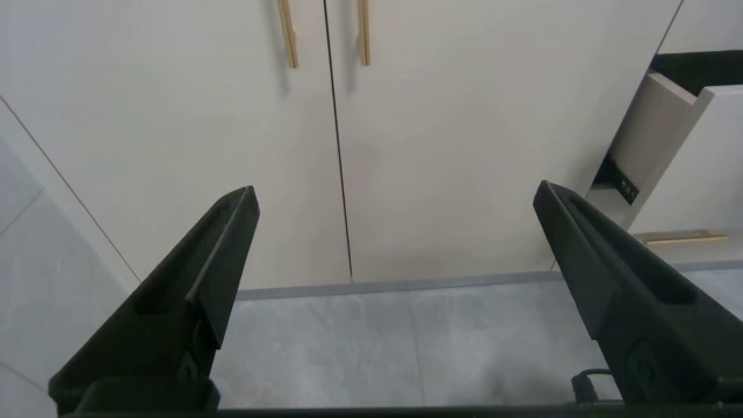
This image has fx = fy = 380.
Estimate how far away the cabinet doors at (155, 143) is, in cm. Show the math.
Actual span: about 37.6 cm
Opposite edges: (38, 143), (336, 143)
Apparent span = 336 - 38 = 298 px
Distance from the camera = focal length * actual span / apparent span = 380 * 37.6 / 298 = 47.9 cm
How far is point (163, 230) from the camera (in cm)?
59.3
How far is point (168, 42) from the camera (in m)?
0.40
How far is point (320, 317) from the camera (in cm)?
79.8
